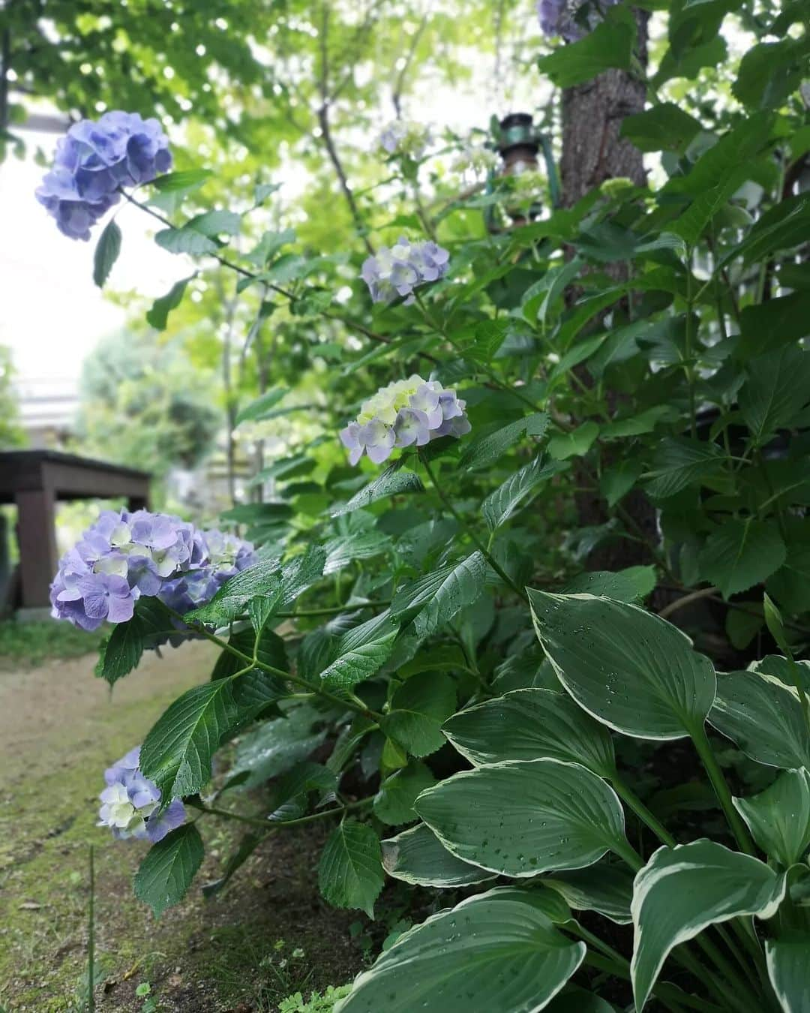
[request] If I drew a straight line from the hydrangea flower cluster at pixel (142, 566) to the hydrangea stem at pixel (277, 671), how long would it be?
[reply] 16.6 cm
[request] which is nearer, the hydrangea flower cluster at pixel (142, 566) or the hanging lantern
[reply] the hydrangea flower cluster
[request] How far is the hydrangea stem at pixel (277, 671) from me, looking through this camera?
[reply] 88.9 cm
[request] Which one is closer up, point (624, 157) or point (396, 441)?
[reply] point (396, 441)
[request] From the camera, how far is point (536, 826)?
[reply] 78.1 cm
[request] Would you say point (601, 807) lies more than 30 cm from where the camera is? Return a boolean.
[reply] true
